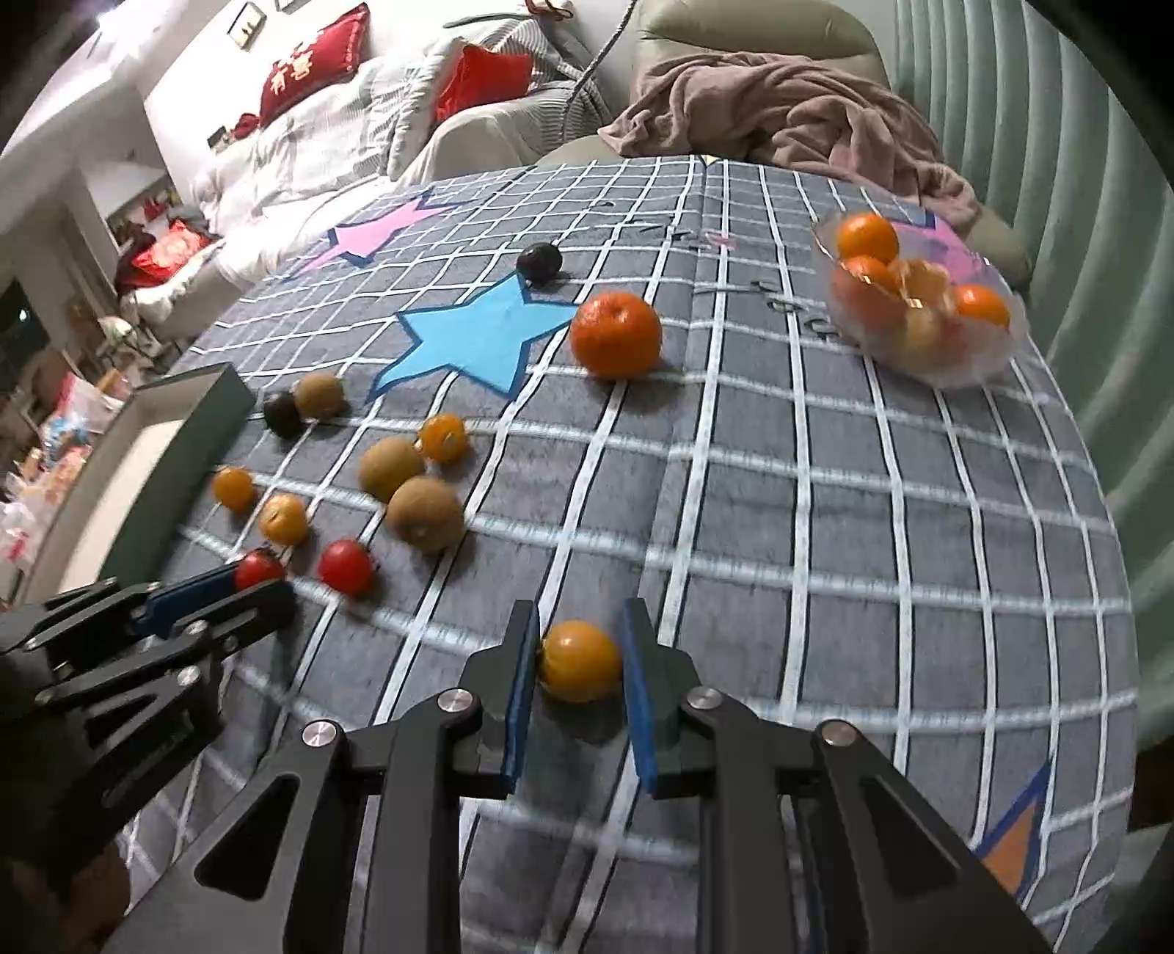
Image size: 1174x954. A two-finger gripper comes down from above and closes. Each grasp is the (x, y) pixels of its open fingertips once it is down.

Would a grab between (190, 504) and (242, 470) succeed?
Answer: No

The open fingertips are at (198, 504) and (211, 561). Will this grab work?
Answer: No

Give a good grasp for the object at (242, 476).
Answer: [[211, 526], [267, 459]]

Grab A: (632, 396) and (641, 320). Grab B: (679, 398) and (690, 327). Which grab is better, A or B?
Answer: A

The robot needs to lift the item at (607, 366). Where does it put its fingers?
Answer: [[553, 349], [687, 363]]

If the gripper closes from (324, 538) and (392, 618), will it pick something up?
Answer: Yes

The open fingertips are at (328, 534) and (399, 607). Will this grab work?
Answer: Yes

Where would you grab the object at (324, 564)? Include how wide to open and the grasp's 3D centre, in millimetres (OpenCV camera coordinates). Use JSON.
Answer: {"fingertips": [[332, 525], [384, 634]], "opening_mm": 57, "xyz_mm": [-80, 26, 148]}

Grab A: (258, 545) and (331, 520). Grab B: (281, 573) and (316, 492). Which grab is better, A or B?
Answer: A

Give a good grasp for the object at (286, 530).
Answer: [[249, 541], [346, 516]]

